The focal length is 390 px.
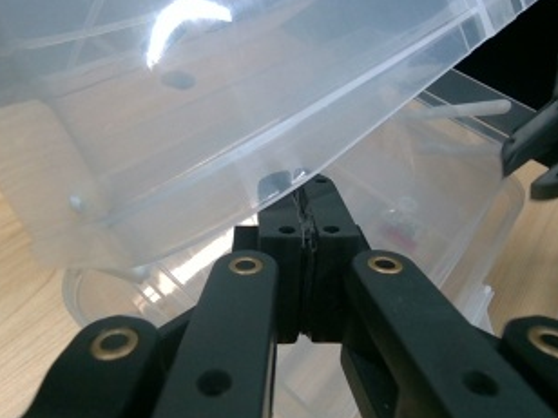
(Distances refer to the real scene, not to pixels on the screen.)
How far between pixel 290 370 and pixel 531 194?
0.200 metres

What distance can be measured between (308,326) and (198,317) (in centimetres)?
3.3

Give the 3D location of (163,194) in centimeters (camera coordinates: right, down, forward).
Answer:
(-2.8, -0.4, 9.6)

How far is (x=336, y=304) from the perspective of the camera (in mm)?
85

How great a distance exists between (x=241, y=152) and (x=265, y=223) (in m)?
0.020

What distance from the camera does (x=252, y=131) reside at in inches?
3.94

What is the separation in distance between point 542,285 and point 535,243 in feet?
0.183

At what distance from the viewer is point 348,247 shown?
0.084 meters

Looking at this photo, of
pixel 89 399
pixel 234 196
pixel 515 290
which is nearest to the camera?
pixel 89 399

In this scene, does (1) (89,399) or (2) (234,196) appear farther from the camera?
(2) (234,196)

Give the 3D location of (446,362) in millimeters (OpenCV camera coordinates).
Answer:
(22, 20, 53)

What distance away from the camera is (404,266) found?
7.6 centimetres

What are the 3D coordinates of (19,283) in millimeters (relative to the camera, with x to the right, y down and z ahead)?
(-210, 60, 307)

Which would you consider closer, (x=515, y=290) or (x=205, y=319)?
(x=205, y=319)

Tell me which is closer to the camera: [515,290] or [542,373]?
[542,373]

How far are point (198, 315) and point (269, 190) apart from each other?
0.044m

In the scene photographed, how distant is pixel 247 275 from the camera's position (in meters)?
0.073

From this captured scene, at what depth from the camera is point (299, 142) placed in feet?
0.338

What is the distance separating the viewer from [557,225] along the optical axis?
1.516 ft

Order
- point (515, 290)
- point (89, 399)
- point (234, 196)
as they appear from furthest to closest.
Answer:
point (515, 290) → point (234, 196) → point (89, 399)

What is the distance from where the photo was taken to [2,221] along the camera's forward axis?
34.1 centimetres

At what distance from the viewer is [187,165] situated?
97mm

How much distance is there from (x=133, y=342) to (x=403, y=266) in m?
0.050
